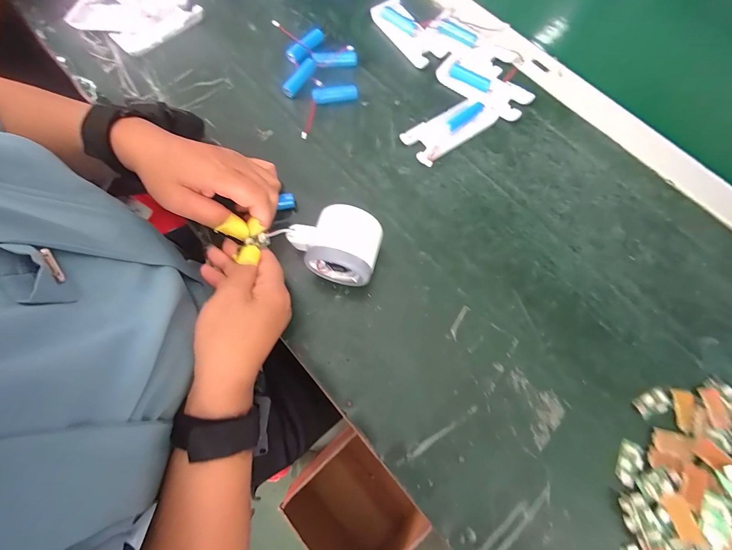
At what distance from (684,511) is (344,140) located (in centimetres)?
43.8

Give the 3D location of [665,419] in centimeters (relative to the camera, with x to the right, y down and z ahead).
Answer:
(25.4, 12.2, 28.3)

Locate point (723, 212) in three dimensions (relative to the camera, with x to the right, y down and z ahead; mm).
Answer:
(363, -64, 338)

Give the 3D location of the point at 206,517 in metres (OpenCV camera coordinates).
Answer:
(-0.098, 0.148, 0.204)

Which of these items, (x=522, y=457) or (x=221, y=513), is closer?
(x=221, y=513)

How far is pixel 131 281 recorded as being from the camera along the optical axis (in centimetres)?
25.7

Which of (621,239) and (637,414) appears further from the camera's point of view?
(621,239)

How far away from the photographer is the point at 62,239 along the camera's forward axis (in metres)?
0.224

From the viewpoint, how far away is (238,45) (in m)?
0.410

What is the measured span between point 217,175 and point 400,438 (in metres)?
0.261

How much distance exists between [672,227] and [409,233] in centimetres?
26.8

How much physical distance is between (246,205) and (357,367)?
0.556ft

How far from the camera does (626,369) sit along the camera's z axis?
29.8 cm

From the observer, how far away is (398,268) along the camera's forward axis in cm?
32.6

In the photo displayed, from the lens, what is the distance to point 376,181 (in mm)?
355

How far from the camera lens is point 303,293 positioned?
12.26 inches

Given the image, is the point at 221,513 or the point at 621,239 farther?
the point at 621,239

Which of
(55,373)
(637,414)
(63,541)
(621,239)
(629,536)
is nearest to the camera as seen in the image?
(63,541)

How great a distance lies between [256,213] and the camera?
0.292m

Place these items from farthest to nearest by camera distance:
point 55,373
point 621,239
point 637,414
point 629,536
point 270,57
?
point 270,57
point 621,239
point 637,414
point 629,536
point 55,373

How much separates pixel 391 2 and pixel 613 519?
1.876 feet

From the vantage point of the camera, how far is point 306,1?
0.433 m

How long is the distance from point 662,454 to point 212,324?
368 mm
